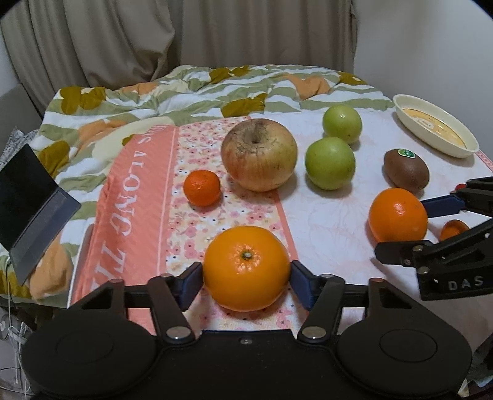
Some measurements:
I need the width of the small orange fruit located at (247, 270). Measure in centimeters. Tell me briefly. The small orange fruit located at (247, 270) is roughly 5.4 cm across.
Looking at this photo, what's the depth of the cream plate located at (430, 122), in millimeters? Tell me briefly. The camera sees the cream plate located at (430, 122) at a depth of 334 mm.
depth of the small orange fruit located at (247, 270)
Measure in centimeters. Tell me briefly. The z-distance from the camera to the small orange fruit located at (247, 270) is 13.1 cm.
